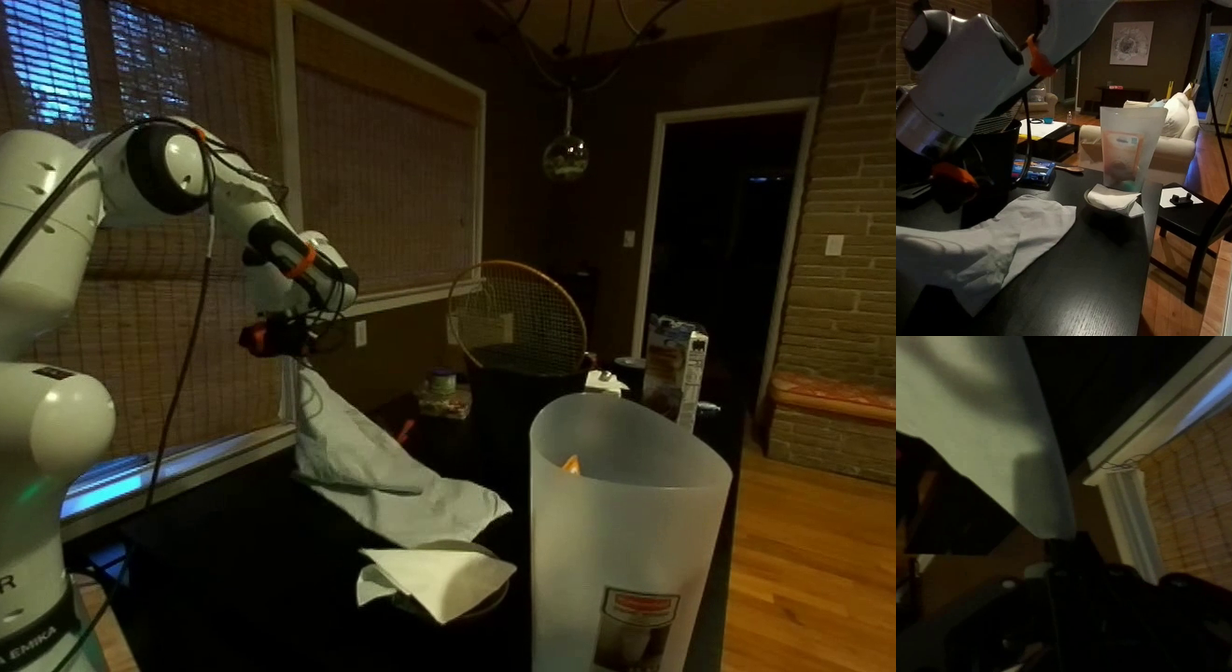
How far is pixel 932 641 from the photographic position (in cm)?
8.9

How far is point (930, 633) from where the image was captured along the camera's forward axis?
0.302ft

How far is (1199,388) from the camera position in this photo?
34.51 inches

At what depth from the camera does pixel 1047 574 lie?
0.129 meters

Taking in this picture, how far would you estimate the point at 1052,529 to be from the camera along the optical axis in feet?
0.519

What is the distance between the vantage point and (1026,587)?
126 mm

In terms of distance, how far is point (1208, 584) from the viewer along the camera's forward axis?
5.08 inches

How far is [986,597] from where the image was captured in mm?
111

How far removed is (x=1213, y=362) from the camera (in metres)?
0.838
